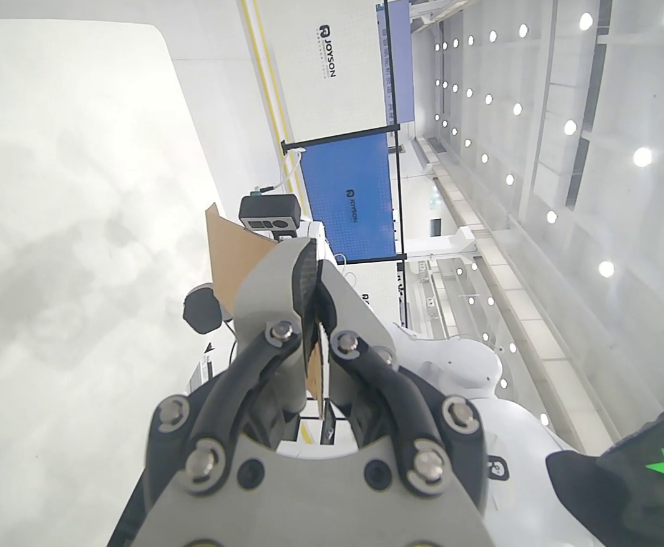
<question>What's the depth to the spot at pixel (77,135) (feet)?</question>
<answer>approximately 1.2 ft</answer>
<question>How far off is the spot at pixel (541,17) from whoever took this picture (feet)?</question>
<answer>approximately 13.3 ft</answer>
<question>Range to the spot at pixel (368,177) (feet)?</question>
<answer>approximately 10.1 ft</answer>
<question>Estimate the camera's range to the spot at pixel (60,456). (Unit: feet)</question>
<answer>approximately 1.1 ft</answer>
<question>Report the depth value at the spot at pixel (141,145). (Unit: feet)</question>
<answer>approximately 1.6 ft</answer>
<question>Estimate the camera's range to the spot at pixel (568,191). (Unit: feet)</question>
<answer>approximately 14.3 ft</answer>
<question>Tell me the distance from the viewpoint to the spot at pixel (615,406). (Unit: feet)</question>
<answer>approximately 12.7 ft</answer>
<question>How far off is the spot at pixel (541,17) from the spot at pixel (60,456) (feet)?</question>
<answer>approximately 21.1 ft</answer>
